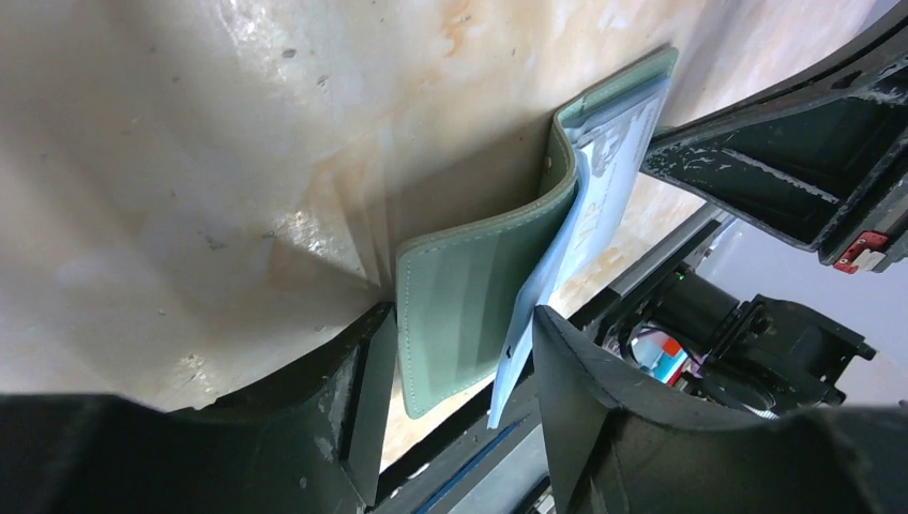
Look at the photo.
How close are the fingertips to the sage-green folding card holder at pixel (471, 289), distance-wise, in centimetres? 1.2 cm
